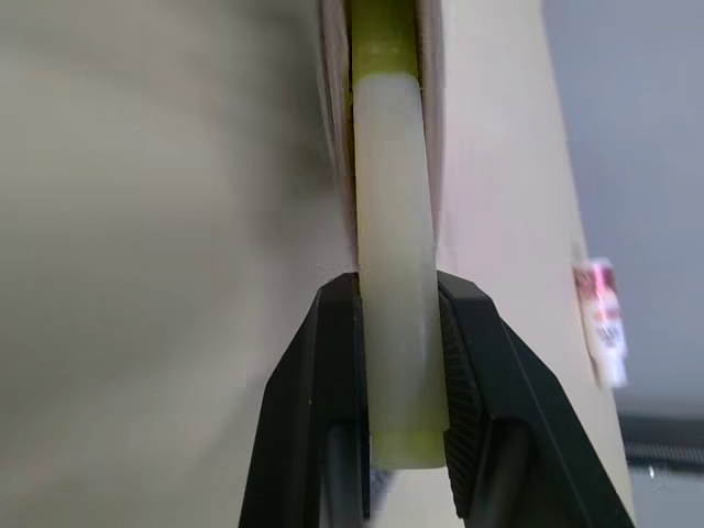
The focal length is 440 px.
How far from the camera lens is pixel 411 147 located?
0.292 feet

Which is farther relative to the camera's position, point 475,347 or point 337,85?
point 337,85

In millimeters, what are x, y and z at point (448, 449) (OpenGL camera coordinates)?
(17, -31, -71)

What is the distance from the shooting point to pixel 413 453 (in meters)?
0.07

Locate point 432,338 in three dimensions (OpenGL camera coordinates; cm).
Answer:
(1.5, -1.3, -7.6)

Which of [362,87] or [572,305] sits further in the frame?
[572,305]

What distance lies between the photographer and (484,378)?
2.44 inches

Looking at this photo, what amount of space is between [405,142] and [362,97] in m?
0.01

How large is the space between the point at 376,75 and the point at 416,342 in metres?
0.06

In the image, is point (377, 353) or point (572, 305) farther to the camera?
point (572, 305)

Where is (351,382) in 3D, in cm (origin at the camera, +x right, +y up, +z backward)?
(0.1, -1.7, -6.2)

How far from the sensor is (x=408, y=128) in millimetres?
91

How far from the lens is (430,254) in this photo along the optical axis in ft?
0.27

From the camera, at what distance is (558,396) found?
0.06 metres

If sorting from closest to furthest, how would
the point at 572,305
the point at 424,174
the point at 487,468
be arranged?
the point at 487,468
the point at 424,174
the point at 572,305

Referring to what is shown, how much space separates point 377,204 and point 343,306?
2.2cm

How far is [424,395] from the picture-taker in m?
0.07

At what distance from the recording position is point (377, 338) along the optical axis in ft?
0.25

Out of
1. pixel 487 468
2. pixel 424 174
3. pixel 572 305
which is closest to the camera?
pixel 487 468

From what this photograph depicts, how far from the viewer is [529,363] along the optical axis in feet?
0.21

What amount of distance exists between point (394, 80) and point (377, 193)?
0.03 metres

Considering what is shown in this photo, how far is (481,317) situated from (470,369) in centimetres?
1.1
